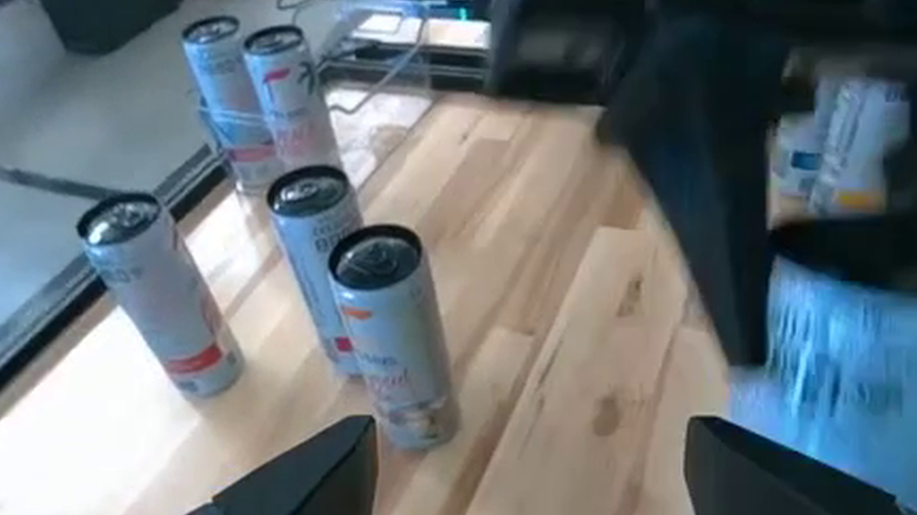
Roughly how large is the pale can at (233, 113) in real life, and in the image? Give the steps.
Real size ~ 16.0 cm
Opposite edges: (206, 20), (256, 188)
Size in the image = sqrt((256 - 206)**2 + (188 - 20)**2) = 175 px
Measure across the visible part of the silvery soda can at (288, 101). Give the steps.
Real size ~ 5.2 cm
Opposite edges: (265, 110), (319, 91)
Size in the image = sqrt((319 - 265)**2 + (110 - 91)**2) = 57 px
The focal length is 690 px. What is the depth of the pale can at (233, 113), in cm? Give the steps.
Depth = focal length * real size / size in the image = 690 * 16.0 / 175 = 63.1 cm
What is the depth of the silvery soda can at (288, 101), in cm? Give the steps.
Depth = focal length * real size / size in the image = 690 * 5.2 / 57 = 62.9 cm
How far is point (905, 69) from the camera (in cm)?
17.5
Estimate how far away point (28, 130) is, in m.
2.929
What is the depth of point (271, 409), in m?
0.521
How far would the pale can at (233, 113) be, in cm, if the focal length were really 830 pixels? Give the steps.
Depth = focal length * real size / size in the image = 830 * 16.0 / 175 = 75.9 cm
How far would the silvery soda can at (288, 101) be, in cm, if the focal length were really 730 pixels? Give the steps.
Depth = focal length * real size / size in the image = 730 * 5.2 / 57 = 66.6 cm
